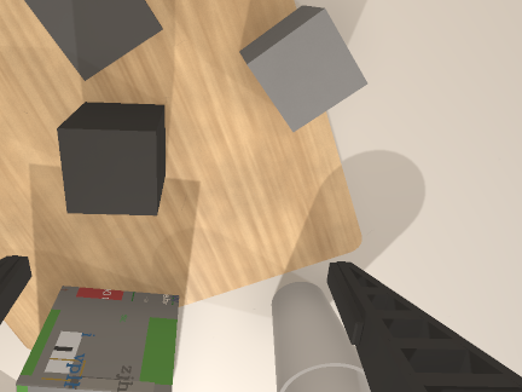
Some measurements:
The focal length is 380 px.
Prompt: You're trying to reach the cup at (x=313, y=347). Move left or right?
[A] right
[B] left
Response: [A] right

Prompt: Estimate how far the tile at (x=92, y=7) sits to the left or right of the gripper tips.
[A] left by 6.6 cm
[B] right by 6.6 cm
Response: [A] left by 6.6 cm

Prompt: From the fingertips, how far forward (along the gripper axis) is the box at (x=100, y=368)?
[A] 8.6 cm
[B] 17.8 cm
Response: [A] 8.6 cm

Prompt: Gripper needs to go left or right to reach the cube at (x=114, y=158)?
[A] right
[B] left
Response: [B] left

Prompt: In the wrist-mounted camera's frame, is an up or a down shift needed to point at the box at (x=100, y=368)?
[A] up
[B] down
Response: [B] down

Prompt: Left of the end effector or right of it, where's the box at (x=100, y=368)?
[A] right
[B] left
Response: [B] left

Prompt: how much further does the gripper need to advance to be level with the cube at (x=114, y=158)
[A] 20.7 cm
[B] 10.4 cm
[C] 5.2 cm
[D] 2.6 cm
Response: [B] 10.4 cm

